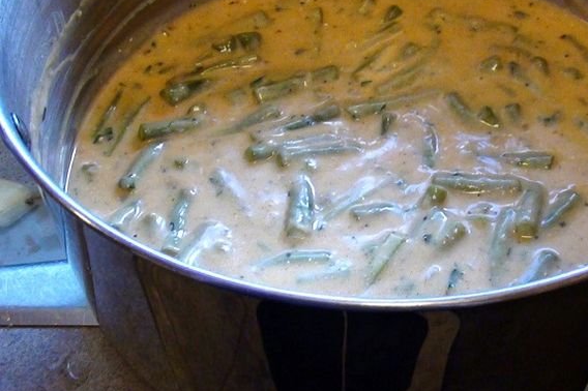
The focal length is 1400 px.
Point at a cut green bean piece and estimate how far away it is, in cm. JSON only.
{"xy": [476, 182], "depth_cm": 52.7}
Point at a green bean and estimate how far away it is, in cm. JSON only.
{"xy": [384, 103], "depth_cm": 56.5}
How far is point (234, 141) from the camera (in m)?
0.549
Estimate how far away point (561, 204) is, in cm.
52.3
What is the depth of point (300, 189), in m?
0.523
